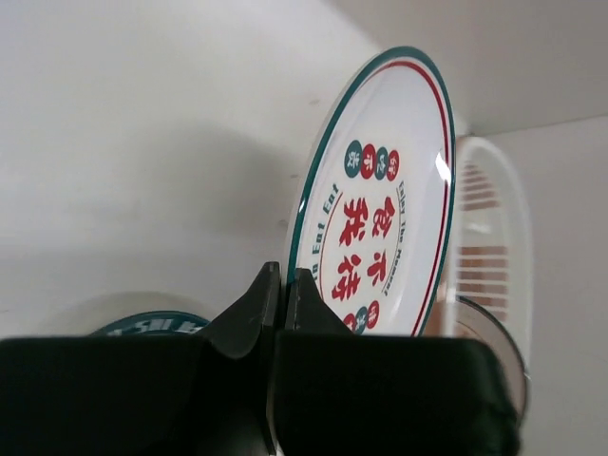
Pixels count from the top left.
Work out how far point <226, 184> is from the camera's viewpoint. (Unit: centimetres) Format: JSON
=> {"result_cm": 37.2}
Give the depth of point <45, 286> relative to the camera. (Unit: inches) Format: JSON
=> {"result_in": 10.2}
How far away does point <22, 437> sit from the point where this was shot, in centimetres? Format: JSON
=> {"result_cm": 2.9}
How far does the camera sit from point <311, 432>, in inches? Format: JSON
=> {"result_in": 1.1}
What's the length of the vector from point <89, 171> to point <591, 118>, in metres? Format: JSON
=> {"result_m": 0.916}
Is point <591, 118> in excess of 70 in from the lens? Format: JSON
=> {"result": false}
